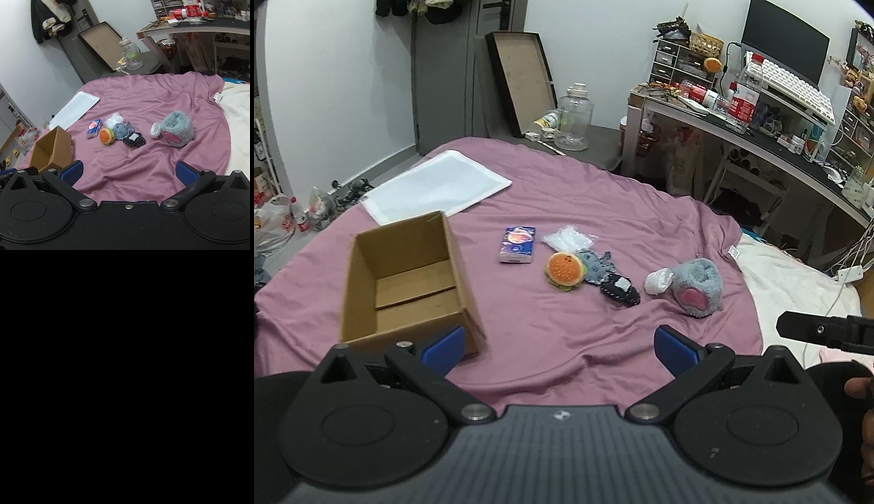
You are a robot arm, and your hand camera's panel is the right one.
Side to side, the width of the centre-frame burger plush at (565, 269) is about 5.7 cm.
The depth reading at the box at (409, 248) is 40.1 cm.
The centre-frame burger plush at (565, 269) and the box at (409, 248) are 24.2 cm apart.
